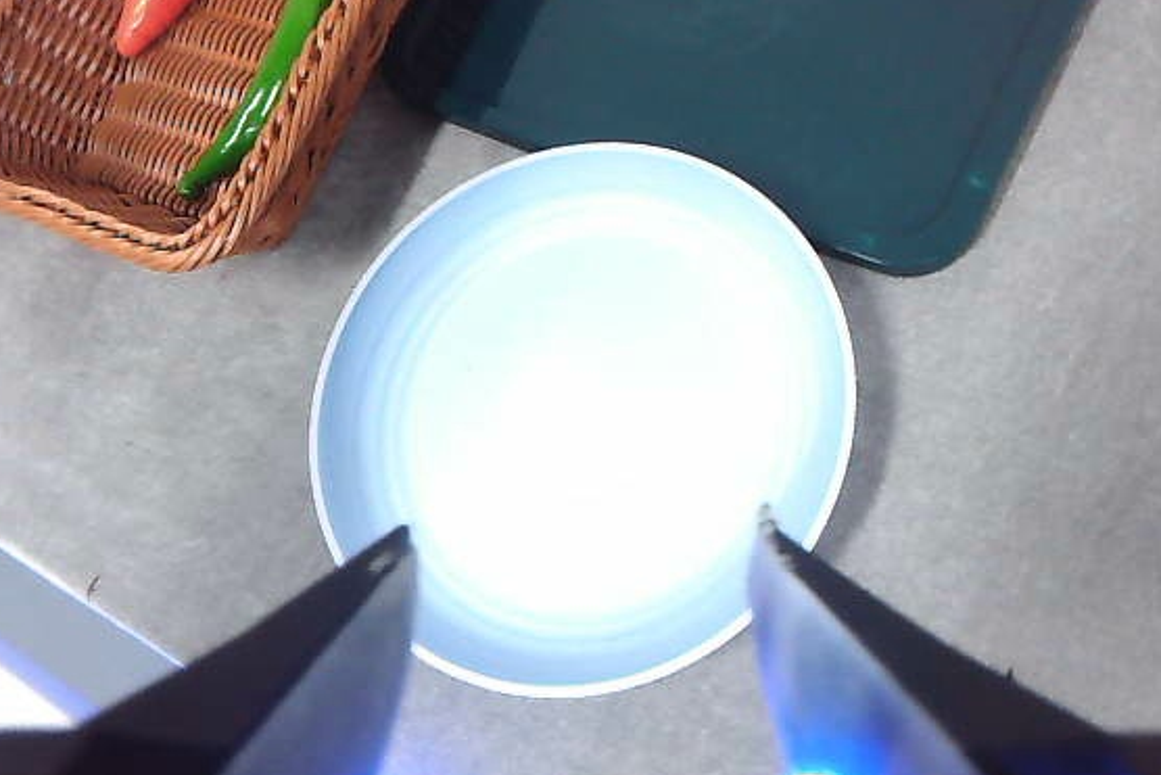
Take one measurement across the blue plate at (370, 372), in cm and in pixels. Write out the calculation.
Physical size: about 18.5 cm
Edge pixels: (430, 594), (767, 198)
Apparent size = sqrt((767 - 430)^2 + (594 - 198)^2) = 520 px
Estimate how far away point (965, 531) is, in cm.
29.8
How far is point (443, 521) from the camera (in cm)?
35.4
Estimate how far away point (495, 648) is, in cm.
31.6
